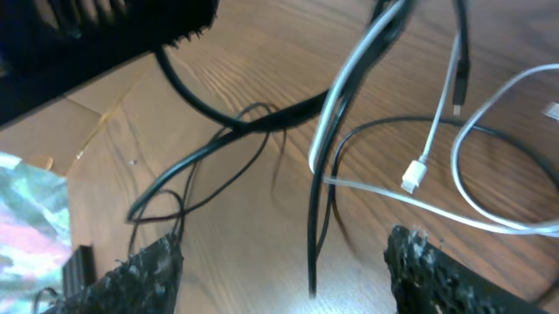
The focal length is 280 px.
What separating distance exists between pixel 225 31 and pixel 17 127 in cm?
57.5

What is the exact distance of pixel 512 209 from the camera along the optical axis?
21.4 centimetres

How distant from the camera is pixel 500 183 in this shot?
0.225 meters

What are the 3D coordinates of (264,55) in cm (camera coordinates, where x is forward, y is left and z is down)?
(48.0, 2.2, -17.0)

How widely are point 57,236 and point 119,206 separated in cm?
54.6

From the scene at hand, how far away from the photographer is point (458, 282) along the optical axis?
0.060 metres

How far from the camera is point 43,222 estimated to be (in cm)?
85.1

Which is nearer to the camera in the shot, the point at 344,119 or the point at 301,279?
the point at 301,279

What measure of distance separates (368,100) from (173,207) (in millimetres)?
334

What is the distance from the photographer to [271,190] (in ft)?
1.163

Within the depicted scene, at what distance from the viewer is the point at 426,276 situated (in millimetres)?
72

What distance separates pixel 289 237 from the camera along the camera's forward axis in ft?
1.029

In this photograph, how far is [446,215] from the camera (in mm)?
237

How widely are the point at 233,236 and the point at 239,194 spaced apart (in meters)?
0.057

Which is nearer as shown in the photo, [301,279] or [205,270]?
[301,279]

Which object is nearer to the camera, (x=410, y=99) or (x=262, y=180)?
(x=410, y=99)

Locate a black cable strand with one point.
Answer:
(313,240)

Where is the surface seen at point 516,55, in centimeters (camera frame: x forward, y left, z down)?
(25.6, -21.9, -9.2)
